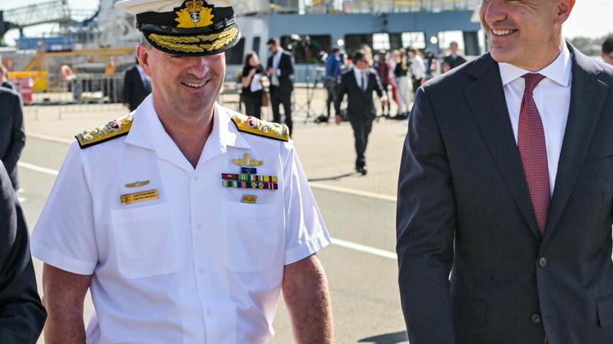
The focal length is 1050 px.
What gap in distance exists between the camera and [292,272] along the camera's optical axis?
3.26m

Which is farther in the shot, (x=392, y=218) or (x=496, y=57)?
(x=392, y=218)

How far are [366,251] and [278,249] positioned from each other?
22.9 feet

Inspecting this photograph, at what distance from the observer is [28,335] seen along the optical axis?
297 cm

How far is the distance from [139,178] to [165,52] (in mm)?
382

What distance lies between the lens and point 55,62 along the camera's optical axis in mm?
52608

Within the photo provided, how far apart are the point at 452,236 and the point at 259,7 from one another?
1712 inches

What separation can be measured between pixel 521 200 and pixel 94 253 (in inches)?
49.6

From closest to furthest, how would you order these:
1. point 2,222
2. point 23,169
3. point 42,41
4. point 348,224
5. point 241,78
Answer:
1. point 2,222
2. point 348,224
3. point 23,169
4. point 241,78
5. point 42,41

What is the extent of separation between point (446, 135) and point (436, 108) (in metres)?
0.11

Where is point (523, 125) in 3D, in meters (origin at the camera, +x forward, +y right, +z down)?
(3.21, 0.65, -0.14)

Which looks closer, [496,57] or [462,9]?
[496,57]

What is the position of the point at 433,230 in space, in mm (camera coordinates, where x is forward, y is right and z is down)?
(3098, 366, 170)

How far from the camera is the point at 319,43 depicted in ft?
163

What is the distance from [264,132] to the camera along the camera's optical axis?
10.8 ft

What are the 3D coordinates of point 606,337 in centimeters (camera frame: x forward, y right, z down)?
(315, 87, 48)

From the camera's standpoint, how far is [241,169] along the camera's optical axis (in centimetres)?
318

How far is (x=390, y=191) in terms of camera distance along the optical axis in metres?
14.4

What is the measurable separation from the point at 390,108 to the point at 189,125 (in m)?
27.7

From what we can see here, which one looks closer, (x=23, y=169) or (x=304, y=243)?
(x=304, y=243)

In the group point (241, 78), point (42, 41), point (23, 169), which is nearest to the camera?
point (23, 169)

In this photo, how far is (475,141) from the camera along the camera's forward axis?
3141 mm

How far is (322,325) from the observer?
10.6 ft
